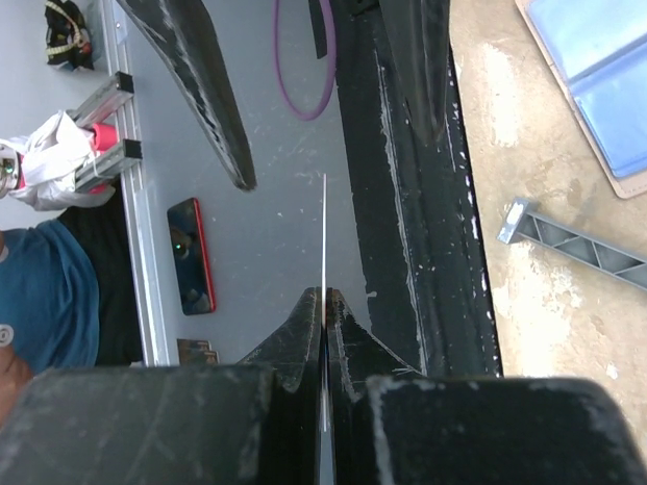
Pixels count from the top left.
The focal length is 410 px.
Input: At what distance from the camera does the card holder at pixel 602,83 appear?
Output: 255 mm
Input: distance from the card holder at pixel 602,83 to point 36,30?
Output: 2615 mm
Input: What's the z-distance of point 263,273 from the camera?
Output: 476 mm
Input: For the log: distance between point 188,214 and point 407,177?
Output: 332 mm
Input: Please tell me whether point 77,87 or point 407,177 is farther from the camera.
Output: Point 77,87
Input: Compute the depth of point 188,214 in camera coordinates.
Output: 559 mm
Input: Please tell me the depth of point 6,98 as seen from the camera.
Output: 1964 mm
